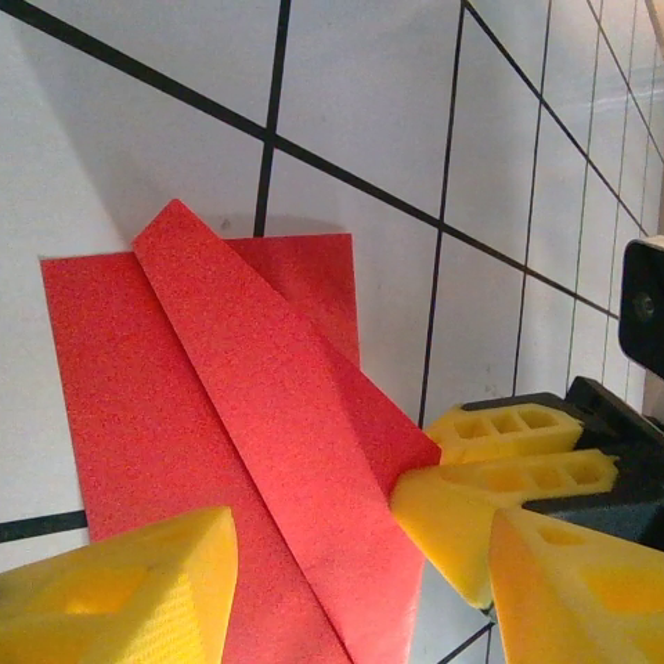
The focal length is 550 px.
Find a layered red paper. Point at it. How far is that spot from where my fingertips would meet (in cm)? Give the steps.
Where the fingertips would meet: at (361, 534), depth ~ 9.4 cm
Layered red paper: at (305, 448), depth ~ 15.1 cm
Ahead = object depth - fingertip depth = 15.1 - 9.4 = 5.7 cm
Right of the fingertips ~ -1.5 cm
Down from the fingertips ~ -0.3 cm
Total distance = sqrt(ahead**2 + right**2 + down**2) = sqrt(5.7**2 + (-1.5)**2 + (-0.3)**2) = 5.9 cm
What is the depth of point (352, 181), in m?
0.184
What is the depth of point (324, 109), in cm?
17.1
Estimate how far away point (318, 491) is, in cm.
15.8
